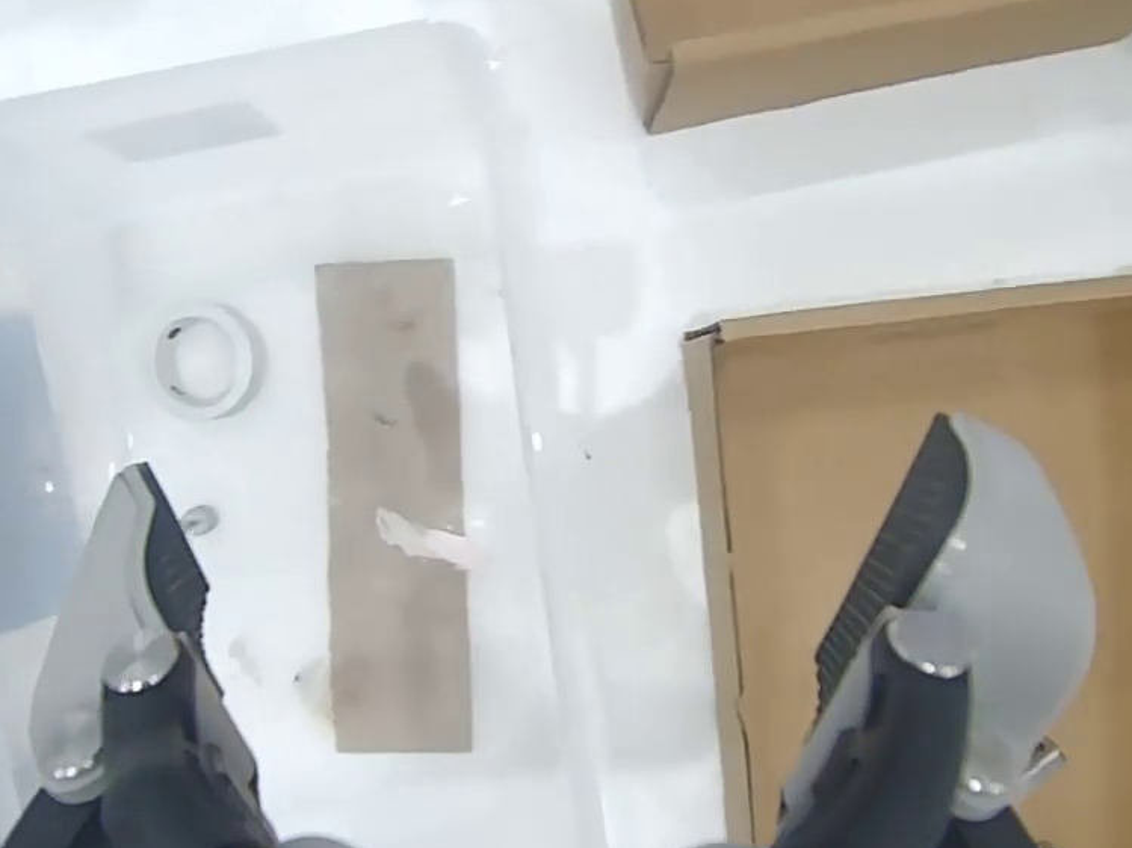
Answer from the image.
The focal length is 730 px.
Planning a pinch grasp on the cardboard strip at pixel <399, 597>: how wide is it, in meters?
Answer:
Something like 0.058 meters.
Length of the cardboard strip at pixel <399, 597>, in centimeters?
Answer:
Looks like 21.6 centimeters.
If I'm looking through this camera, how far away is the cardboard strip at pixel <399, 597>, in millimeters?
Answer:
About 317 millimeters.
